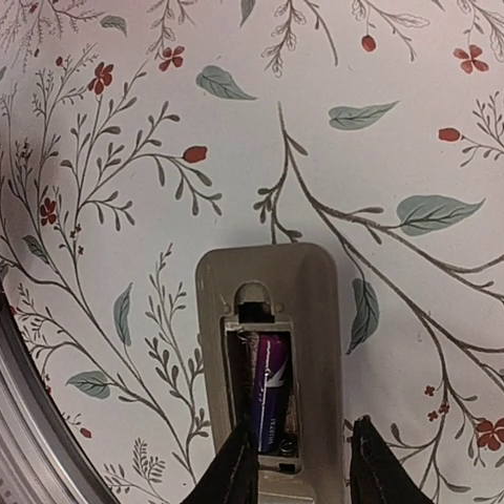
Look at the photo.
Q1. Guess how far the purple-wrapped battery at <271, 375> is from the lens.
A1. About 11.0cm.

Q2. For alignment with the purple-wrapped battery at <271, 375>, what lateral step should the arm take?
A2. Left 1.0cm.

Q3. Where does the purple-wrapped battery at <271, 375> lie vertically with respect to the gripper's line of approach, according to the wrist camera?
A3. Up 0.4cm.

